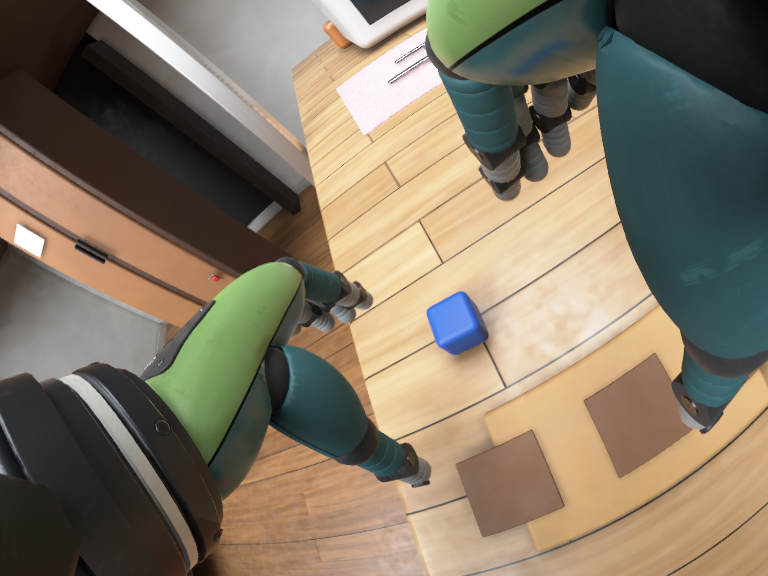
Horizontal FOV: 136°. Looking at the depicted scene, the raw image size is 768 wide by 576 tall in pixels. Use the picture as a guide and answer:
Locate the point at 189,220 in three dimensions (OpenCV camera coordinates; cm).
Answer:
(-96.1, -33.3, 138.2)

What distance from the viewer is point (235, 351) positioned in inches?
3.24

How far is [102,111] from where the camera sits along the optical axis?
1.474 m

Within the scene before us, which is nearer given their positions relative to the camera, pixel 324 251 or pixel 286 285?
pixel 286 285

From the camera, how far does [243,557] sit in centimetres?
140.2

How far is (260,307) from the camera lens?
10.1 cm

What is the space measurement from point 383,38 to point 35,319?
3586mm

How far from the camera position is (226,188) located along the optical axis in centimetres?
239.9

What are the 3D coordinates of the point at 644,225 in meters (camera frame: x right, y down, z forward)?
(0.024, -0.006, 0.023)

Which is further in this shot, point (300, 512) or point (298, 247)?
point (298, 247)

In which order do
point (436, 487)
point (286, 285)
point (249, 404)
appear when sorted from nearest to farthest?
point (249, 404) < point (286, 285) < point (436, 487)

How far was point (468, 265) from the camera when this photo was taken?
1.294 feet

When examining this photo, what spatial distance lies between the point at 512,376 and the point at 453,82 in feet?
1.011

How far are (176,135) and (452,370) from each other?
2559 millimetres

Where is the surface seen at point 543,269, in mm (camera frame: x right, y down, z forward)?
(181, -21, 337)

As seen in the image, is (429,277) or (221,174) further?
(221,174)

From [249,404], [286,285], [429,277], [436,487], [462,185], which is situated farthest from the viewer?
[462,185]

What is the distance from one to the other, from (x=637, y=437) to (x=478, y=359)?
190 millimetres

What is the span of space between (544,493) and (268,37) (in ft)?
7.853

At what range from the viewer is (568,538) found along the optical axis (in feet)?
0.650

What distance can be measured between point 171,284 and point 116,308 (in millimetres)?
2317

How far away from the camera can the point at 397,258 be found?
0.463 meters

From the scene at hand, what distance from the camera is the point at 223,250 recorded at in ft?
4.963
